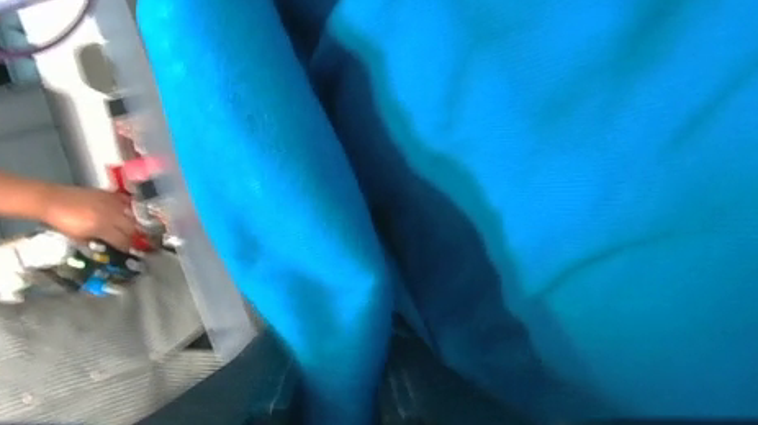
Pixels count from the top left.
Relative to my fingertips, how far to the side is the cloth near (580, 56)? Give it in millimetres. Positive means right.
+34
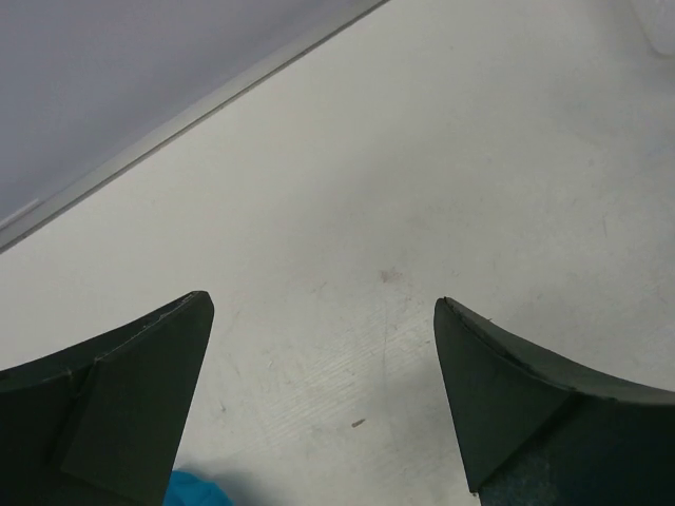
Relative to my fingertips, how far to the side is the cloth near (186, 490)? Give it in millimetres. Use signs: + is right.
-115
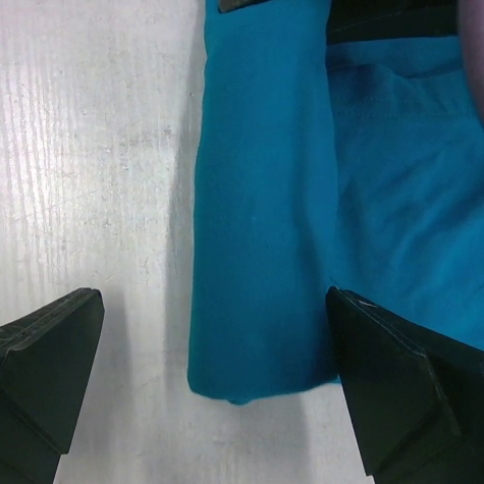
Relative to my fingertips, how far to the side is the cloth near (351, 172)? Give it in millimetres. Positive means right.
+66
